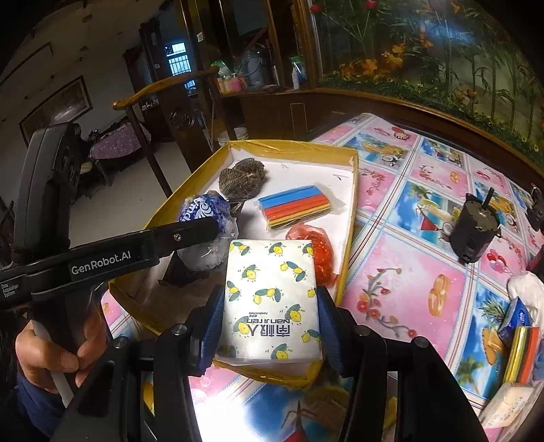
[INFO] the lemon-print pack - width: 49 millimetres
[INFO] the lemon-print pack observed depth: 99 millimetres
